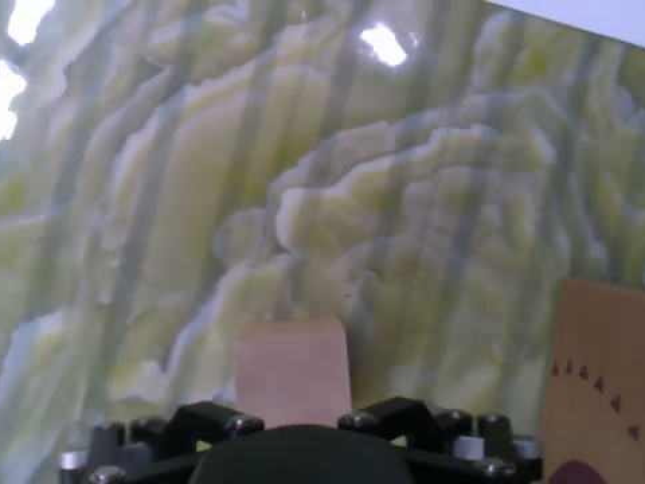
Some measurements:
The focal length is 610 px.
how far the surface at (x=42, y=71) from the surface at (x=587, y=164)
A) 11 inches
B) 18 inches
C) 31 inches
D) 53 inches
A
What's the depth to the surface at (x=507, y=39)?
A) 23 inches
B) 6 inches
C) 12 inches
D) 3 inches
C
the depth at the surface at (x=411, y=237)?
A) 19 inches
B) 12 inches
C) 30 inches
B
